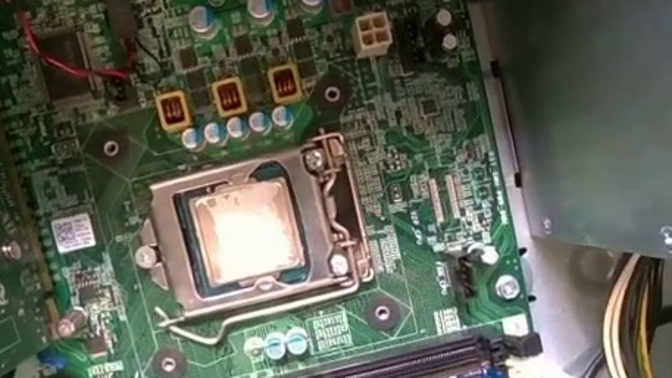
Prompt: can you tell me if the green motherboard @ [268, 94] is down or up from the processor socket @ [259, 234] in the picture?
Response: up

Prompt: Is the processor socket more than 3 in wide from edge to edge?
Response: no

